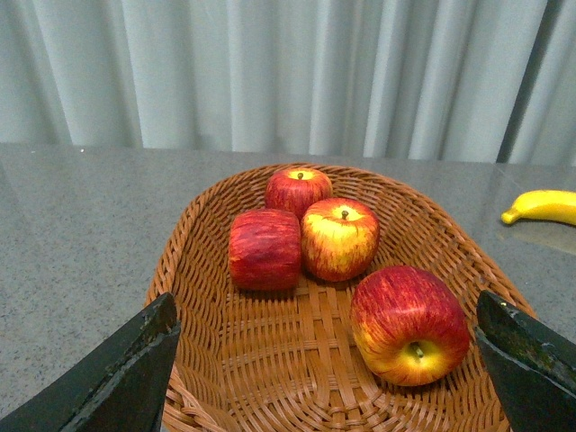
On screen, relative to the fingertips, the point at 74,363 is lower.
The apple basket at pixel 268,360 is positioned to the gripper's left.
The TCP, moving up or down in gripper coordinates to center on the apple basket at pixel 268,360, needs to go 13.8 centimeters down.
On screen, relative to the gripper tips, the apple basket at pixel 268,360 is lower.
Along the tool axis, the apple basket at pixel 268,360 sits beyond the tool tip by 8.9 centimeters.
